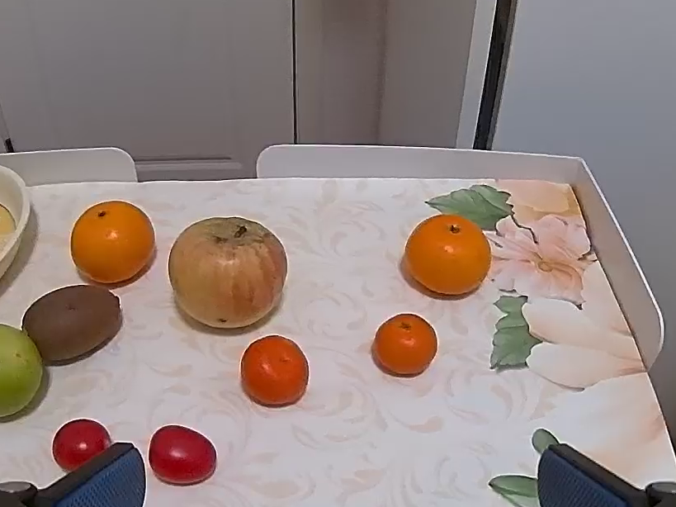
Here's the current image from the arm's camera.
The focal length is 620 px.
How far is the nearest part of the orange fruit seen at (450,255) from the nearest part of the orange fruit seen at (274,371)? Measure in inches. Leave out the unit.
4
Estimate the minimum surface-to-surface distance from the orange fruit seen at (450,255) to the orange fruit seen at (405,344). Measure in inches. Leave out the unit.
2
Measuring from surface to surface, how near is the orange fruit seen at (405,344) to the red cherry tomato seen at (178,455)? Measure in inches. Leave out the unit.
4
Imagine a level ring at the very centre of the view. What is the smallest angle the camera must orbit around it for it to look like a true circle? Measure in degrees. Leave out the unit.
49
